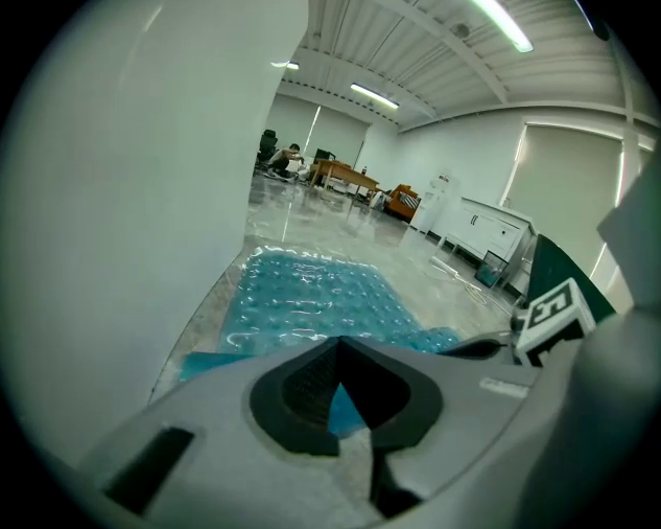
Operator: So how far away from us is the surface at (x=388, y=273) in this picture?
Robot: 54.1 cm
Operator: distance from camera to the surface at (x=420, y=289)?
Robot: 51.3 cm
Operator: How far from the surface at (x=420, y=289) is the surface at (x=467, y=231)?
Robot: 186.2 cm
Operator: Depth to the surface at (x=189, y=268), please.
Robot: 17.2 cm
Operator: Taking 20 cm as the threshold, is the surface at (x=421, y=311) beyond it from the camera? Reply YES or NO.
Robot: YES
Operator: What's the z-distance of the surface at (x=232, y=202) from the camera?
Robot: 26.2 cm
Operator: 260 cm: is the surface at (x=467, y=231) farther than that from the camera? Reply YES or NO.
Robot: NO
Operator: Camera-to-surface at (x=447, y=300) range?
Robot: 50.5 cm
